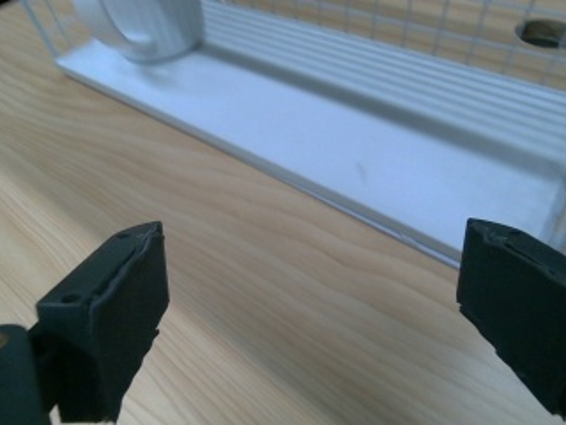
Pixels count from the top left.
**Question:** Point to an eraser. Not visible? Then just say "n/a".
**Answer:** n/a

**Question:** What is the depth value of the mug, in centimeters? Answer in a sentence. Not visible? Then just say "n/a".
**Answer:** From where the picture was taken, the mug is about 28.9 cm away.

